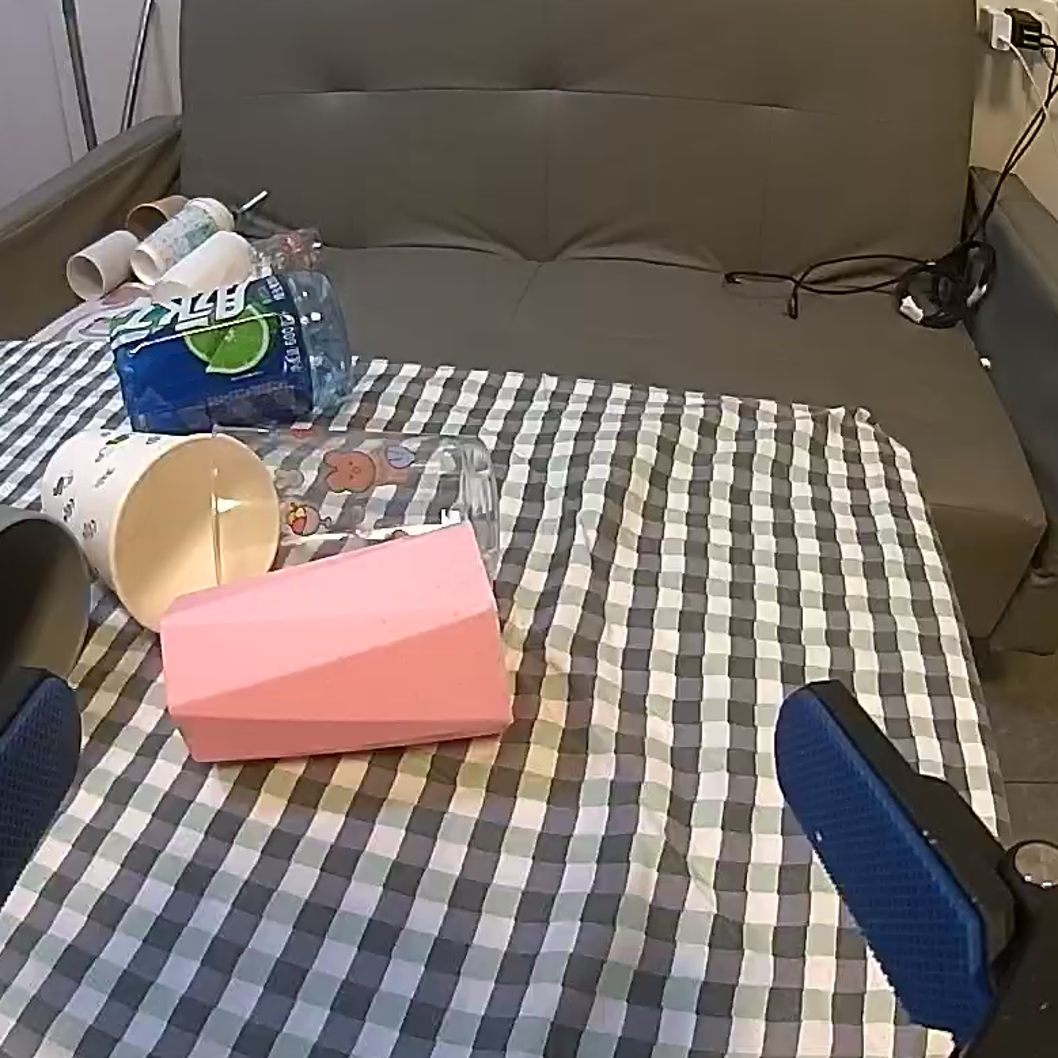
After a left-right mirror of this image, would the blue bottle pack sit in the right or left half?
Right
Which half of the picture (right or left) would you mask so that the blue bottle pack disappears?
Left
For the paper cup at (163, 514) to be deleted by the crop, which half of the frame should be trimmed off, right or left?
Left
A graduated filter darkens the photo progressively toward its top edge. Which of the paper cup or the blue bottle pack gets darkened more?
The blue bottle pack
